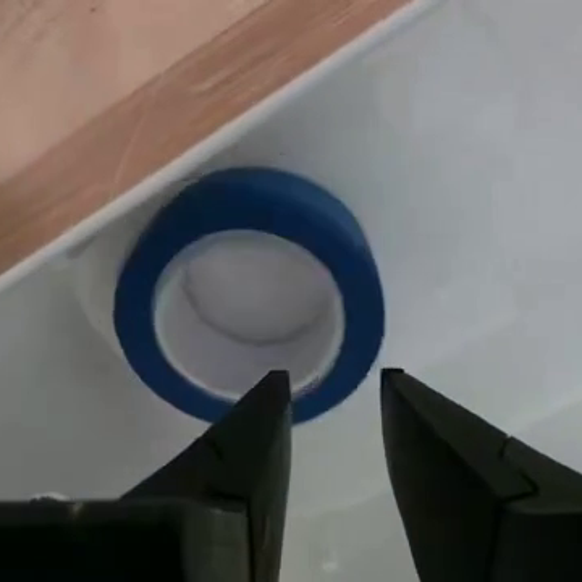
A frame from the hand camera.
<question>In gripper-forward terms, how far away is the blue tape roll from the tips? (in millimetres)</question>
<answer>28 mm more.</answer>
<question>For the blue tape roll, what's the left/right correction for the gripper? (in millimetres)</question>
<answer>Roughly 19 mm left for the blue tape roll.</answer>
